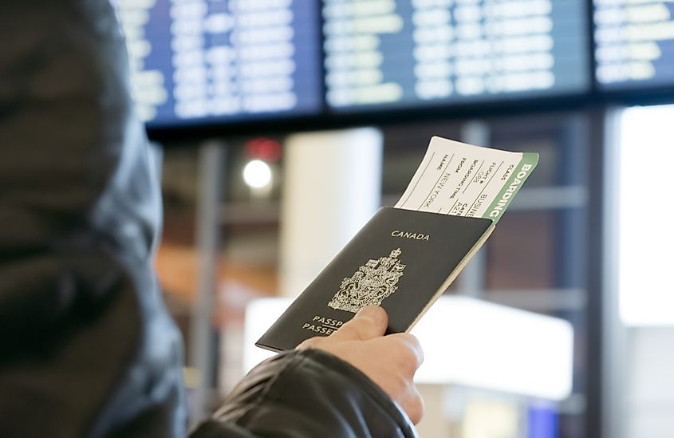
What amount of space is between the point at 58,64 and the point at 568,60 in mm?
1369

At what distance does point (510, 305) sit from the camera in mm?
6465

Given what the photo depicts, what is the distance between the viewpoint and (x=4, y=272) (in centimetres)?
51

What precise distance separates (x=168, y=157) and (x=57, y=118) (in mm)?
7529

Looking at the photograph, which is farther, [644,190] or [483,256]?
[483,256]

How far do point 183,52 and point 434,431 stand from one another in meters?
1.00

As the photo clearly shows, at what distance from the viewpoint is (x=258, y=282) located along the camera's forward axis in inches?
297

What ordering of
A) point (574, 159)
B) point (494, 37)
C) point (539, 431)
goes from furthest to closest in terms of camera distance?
point (574, 159)
point (539, 431)
point (494, 37)

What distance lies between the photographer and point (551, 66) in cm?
180

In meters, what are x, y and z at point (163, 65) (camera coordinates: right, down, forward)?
(-0.37, -0.33, 2.18)

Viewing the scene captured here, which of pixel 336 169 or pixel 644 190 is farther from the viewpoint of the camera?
pixel 644 190

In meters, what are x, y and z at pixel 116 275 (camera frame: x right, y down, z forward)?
(-0.12, 0.03, 0.54)

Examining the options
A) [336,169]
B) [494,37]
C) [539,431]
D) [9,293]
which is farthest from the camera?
[539,431]

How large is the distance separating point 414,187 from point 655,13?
1034mm

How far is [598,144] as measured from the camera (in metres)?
1.86

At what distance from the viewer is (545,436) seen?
5.16 meters

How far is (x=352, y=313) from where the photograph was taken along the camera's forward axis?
0.79m

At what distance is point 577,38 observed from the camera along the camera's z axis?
180 centimetres

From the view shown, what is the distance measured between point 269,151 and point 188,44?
17.5ft

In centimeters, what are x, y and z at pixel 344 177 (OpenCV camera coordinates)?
(3, -15, 366)

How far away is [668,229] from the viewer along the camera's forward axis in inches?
214

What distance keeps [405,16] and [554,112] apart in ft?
1.17
